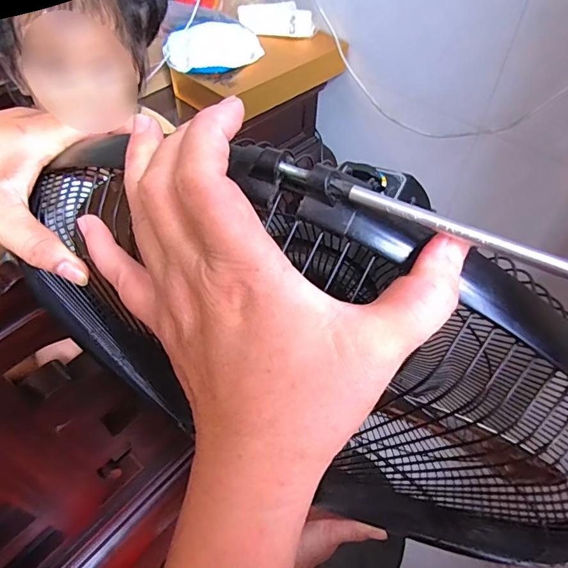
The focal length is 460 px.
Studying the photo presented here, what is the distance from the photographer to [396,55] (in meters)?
1.10

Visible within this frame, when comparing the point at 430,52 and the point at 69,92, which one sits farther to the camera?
the point at 430,52

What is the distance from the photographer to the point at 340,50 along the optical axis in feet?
3.73

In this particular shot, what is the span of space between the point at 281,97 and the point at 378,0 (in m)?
0.32

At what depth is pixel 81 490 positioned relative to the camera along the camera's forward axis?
79.1 centimetres

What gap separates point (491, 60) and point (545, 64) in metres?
0.11

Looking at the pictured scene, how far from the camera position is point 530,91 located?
93.9 centimetres

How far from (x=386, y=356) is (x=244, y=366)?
50 mm

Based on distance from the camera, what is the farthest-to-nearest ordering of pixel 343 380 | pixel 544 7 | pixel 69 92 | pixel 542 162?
pixel 542 162 > pixel 544 7 > pixel 69 92 > pixel 343 380

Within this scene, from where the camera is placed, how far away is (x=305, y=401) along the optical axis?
0.16 meters

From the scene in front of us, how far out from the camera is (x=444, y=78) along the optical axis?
105.2 centimetres

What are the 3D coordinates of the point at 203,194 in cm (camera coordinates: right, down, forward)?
(-2.7, -3.0, 15.3)

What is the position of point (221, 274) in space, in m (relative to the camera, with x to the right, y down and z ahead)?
(-0.022, -0.004, 0.163)

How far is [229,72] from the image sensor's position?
1025mm

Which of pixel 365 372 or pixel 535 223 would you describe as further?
pixel 535 223

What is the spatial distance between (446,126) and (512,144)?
157 mm

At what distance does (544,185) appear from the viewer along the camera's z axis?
1057mm

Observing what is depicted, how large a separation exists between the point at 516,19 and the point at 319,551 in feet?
3.24

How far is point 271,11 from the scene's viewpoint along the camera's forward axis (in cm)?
113.3

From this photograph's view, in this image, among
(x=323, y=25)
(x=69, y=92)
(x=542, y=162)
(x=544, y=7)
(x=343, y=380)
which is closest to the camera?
(x=343, y=380)

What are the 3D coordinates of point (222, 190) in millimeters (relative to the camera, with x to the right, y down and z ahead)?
(-21, -32, 155)

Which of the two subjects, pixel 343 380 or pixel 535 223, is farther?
pixel 535 223

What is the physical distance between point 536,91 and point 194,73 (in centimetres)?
72.8
